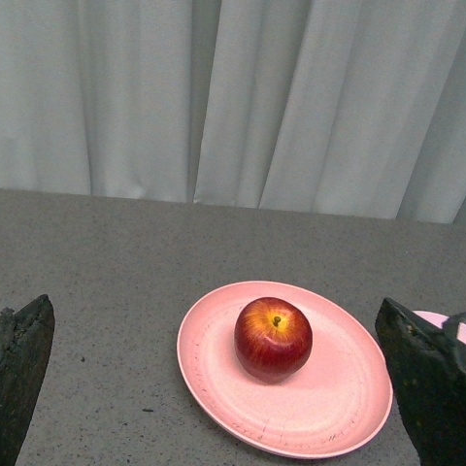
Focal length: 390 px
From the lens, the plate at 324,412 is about 385 millimetres away.
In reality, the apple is 79 millimetres wide.
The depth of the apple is 386 millimetres.
